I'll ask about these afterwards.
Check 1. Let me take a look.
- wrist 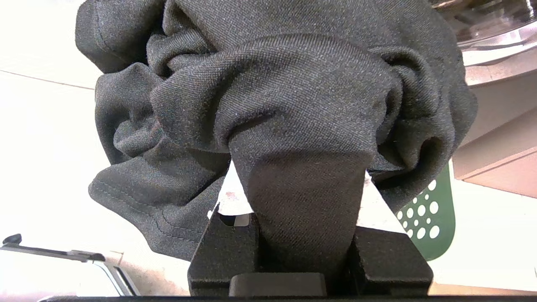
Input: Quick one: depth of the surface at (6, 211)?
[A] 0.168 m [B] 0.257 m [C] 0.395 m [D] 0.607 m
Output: D
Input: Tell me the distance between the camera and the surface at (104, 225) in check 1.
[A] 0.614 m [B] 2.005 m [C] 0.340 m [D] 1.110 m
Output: A
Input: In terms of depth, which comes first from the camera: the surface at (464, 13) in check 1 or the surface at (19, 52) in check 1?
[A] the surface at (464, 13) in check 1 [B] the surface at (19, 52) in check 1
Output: A
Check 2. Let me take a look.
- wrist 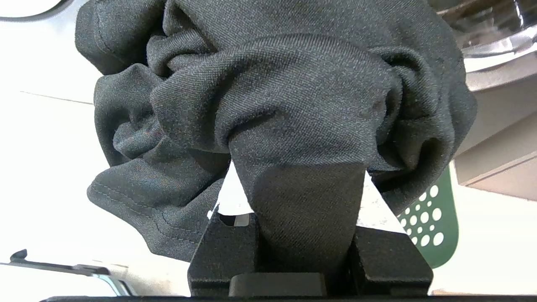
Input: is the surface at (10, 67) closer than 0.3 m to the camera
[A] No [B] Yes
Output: A
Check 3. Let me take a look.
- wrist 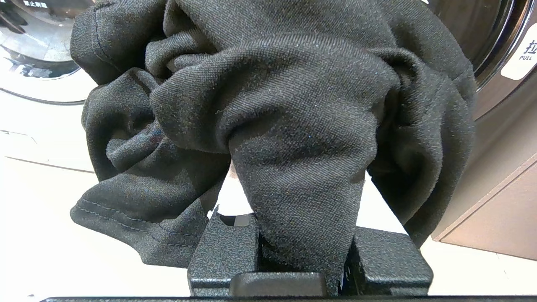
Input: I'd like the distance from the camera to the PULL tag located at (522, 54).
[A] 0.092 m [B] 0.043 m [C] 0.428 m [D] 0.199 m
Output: C
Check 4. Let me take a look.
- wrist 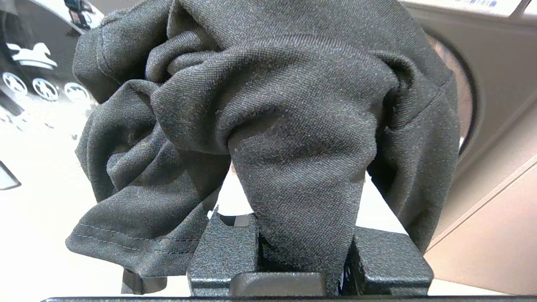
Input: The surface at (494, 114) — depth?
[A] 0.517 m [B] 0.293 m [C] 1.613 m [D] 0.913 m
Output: A
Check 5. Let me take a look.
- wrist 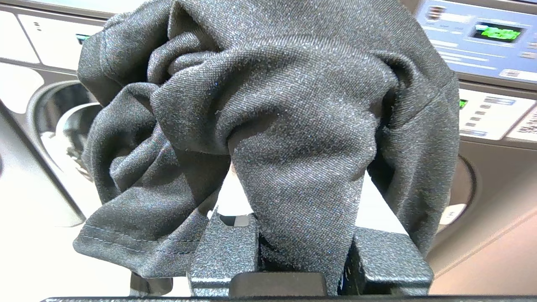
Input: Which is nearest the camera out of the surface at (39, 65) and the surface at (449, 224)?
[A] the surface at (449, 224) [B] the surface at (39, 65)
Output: B
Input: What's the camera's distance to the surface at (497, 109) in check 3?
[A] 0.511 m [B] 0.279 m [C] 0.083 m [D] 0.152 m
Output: A
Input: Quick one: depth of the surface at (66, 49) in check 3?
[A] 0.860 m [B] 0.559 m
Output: B
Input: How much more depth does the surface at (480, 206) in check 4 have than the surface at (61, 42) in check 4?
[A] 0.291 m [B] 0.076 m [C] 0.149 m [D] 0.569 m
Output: C
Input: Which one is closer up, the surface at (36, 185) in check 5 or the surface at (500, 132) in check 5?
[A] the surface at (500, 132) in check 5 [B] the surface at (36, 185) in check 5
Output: A
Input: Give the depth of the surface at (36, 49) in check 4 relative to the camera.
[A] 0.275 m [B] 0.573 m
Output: B
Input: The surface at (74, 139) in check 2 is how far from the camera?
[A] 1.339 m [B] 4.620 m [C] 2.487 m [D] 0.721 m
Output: D
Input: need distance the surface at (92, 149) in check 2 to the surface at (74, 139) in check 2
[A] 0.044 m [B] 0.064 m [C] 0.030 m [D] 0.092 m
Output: B
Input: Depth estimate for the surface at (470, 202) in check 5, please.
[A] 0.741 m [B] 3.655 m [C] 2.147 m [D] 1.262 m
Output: A
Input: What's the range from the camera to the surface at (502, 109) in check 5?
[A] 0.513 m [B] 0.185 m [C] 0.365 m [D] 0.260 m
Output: A
